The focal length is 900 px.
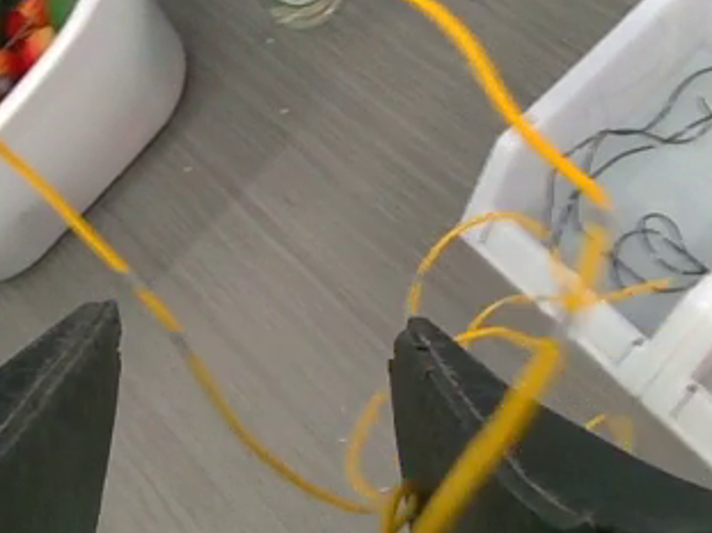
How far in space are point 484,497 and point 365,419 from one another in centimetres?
41.0

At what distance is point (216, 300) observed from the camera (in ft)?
1.770

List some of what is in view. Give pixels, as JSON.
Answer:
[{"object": "yellow cable", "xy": [230, 424]}]

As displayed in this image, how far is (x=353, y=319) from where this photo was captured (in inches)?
20.14

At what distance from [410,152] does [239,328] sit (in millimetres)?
145

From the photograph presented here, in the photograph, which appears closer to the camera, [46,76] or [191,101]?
[46,76]

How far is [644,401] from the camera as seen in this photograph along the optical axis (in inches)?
16.70

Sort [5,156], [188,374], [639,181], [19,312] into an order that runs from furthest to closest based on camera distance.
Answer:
[19,312]
[188,374]
[639,181]
[5,156]

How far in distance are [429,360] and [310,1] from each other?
0.470 meters

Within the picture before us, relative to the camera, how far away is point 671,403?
1.355 ft

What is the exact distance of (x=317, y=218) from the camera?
1.763 feet

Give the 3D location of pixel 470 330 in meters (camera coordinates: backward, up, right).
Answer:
(-0.490, -0.034, 0.060)

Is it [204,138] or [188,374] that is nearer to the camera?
[188,374]

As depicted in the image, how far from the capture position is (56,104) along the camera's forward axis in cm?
47.1

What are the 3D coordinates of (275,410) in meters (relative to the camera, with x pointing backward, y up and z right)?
(-0.508, -0.081, -0.046)

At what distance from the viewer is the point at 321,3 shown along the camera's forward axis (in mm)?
561

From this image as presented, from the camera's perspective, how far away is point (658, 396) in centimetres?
41.7

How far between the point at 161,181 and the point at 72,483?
484 mm
